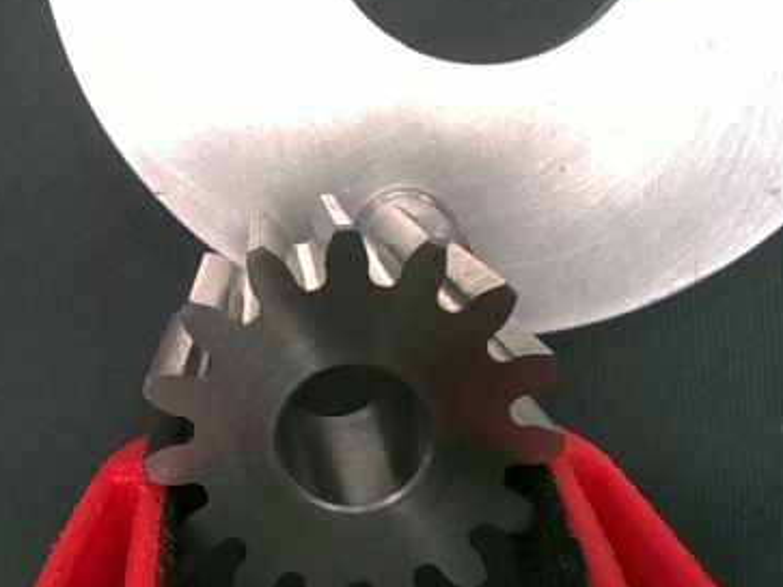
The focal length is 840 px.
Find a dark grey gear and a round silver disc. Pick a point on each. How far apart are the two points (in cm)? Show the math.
Dark grey gear: pixel (313, 437), depth ~ 9.3 cm
Round silver disc: pixel (611, 167), depth ~ 12.7 cm
Gap in the image plane ~ 5.8 cm
Depth gap = 12.7 - 9.3 = 3.4 cm
Straight-line distance = sqrt(gap in the image plane**2 + depth gap**2) = sqrt(5.8**2 + 3.4**2) = 6.7 cm
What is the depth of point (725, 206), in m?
0.13
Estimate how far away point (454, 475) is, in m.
0.08
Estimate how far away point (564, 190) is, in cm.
12.8
